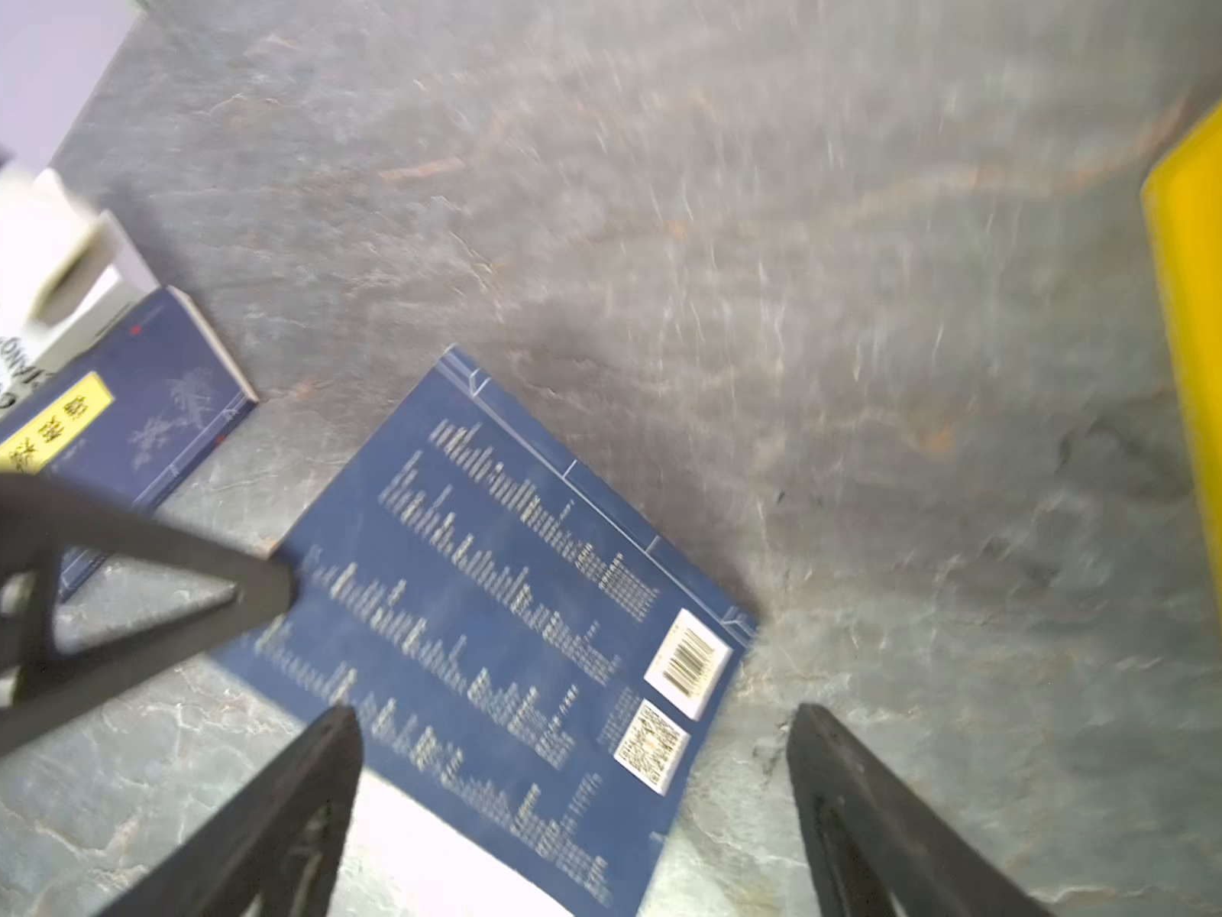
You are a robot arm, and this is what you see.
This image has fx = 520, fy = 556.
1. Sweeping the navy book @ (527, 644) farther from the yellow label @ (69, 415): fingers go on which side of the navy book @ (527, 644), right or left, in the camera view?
Left
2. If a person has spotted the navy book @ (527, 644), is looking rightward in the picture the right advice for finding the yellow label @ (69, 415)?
No
